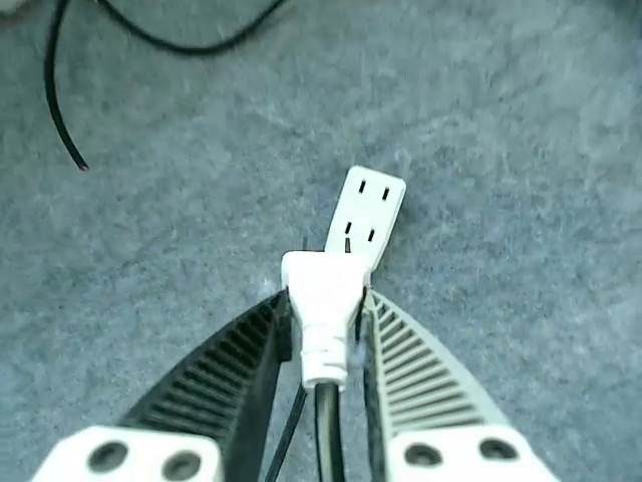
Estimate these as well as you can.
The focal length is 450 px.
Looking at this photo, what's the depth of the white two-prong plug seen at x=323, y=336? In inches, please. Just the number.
4.7

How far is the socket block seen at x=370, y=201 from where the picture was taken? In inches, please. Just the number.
8.7

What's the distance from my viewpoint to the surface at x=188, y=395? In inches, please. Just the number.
3.5

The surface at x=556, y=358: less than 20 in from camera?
Yep

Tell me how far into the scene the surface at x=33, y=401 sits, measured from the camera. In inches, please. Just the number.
9.9

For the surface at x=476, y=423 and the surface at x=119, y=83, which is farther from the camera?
surface at x=119, y=83

